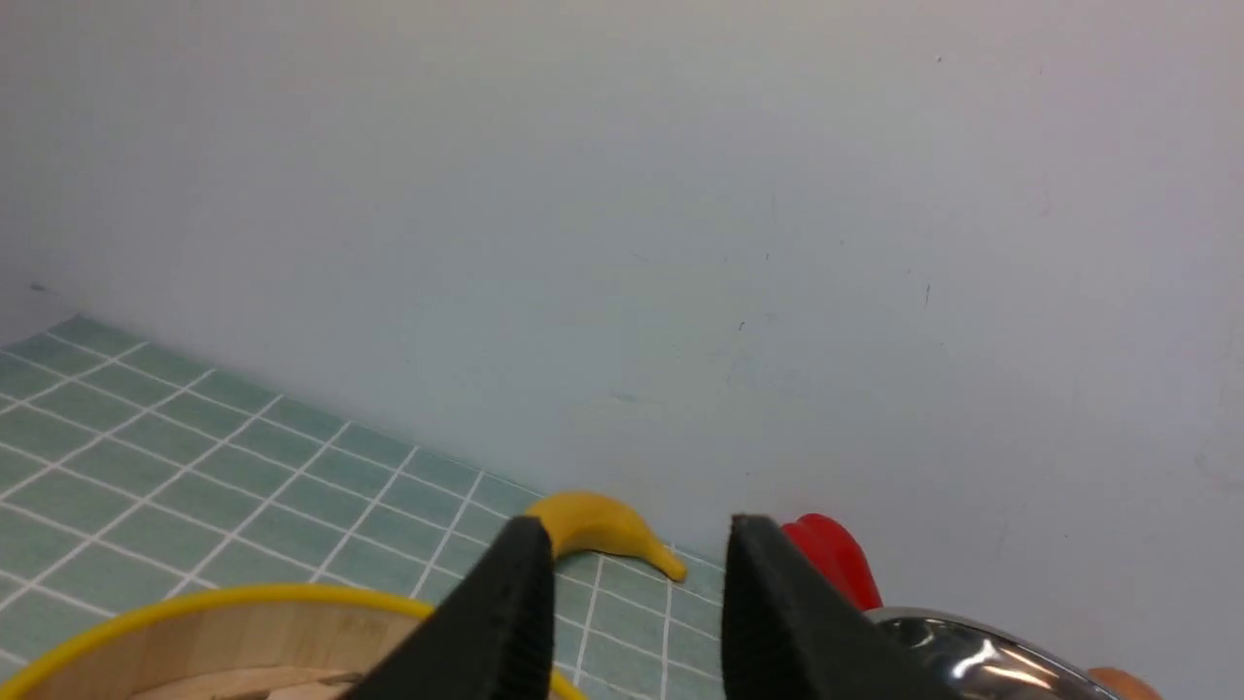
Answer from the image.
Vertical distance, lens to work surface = 28.7 cm.
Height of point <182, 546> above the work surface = 0.0 cm.
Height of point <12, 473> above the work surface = 0.0 cm.
